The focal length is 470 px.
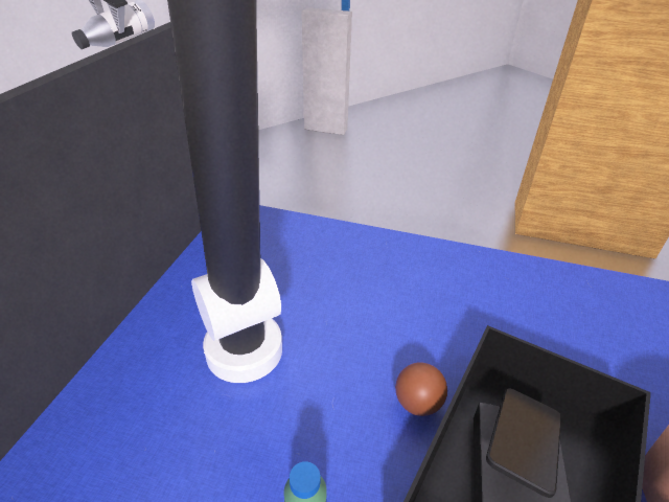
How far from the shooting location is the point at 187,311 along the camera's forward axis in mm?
752

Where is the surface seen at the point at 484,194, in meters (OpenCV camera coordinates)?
(0.754, -0.286, 2.356)

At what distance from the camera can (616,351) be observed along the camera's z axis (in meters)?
0.71

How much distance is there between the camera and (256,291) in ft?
1.92

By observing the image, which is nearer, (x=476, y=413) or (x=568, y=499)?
(x=568, y=499)

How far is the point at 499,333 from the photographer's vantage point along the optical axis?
2.074ft

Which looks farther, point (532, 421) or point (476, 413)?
point (476, 413)

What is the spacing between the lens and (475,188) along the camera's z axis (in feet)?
7.85

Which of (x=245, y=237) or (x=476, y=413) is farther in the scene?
(x=476, y=413)

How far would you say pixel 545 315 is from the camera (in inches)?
29.98

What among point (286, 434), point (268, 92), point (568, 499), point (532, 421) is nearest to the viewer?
point (568, 499)

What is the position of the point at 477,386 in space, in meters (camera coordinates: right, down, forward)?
(0.198, 0.187, 0.649)

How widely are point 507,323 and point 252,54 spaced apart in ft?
1.88

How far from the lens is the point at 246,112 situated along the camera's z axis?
1.297 feet

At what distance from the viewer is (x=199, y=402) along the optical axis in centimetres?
62.4

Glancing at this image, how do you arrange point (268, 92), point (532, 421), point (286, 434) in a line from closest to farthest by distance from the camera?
1. point (532, 421)
2. point (286, 434)
3. point (268, 92)

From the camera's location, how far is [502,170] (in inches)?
100.17

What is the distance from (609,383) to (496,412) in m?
0.15

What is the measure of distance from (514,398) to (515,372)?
0.09 m

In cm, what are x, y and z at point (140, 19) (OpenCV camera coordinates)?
(-35.2, -42.1, 85.2)

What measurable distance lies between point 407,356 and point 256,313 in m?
0.24

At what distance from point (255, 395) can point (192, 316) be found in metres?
0.19

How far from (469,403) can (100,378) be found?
0.51 meters
